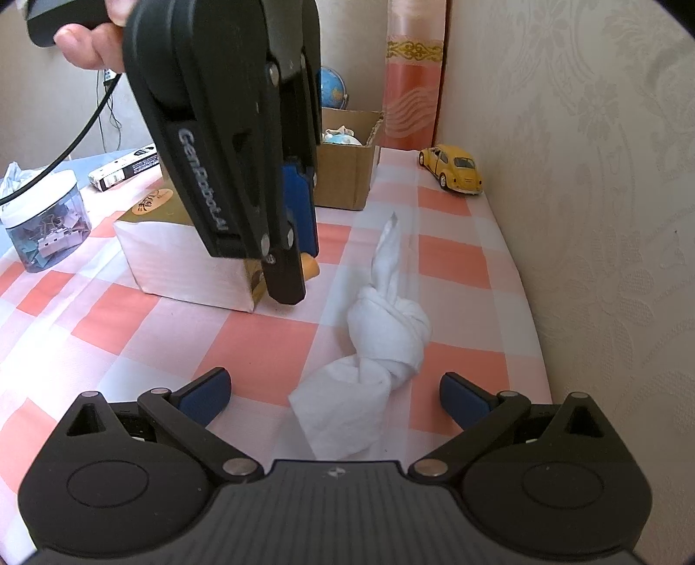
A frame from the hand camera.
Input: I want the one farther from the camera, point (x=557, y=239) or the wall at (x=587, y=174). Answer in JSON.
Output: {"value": "point (x=557, y=239)"}
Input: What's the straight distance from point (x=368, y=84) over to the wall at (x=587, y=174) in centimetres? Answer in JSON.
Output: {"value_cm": 113.8}
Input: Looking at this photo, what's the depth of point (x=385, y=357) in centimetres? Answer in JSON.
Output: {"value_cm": 13.3}
